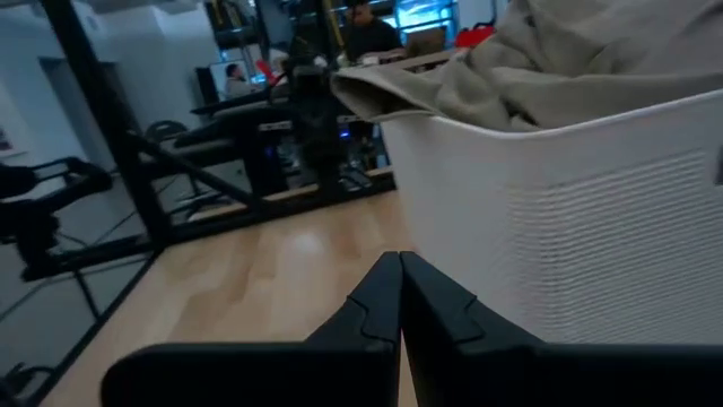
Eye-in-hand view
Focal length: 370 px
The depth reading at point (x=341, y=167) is 30.9 inches.
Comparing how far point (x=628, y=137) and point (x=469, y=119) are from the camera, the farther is point (x=469, y=119).
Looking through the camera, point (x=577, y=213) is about 7.3 inches away.
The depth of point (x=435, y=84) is 12.1 inches.
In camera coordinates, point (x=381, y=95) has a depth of 11.2 inches.
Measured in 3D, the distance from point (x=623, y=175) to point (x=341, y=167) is 24.9 inches.
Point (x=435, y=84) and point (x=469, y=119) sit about 2.2 inches from each other.
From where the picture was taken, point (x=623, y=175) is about 7.2 inches away.
